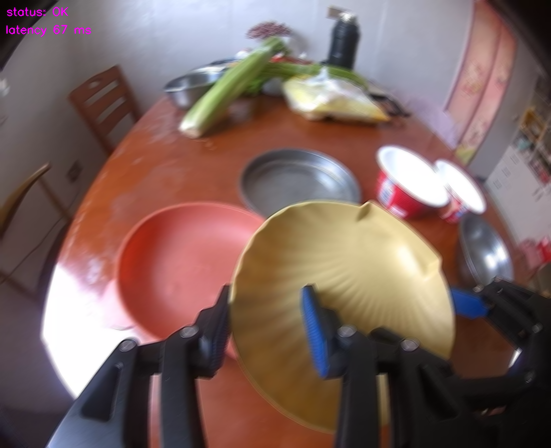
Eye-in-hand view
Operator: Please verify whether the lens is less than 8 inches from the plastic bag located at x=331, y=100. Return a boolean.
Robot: false
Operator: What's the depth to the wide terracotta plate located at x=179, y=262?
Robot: 7.4 inches
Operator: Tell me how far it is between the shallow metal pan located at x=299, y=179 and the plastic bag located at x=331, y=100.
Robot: 8.0 inches
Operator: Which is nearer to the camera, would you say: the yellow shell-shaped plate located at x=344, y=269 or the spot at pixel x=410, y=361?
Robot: the spot at pixel x=410, y=361
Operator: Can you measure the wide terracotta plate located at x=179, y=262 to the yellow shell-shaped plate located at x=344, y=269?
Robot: 5.8 inches
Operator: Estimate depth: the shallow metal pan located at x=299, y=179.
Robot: 10.3 inches
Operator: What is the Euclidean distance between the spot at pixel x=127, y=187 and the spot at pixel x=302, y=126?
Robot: 12.4 inches
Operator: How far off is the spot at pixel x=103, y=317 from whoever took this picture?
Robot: 5.9 inches
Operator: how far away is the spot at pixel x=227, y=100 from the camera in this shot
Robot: 12.2 inches
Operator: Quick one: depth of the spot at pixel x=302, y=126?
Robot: 13.9 inches
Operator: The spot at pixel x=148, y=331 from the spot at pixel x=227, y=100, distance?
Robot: 14.1 inches
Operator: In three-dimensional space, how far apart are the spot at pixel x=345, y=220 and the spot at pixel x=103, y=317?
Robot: 9.3 inches
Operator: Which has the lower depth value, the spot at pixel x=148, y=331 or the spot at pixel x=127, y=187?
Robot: the spot at pixel x=148, y=331
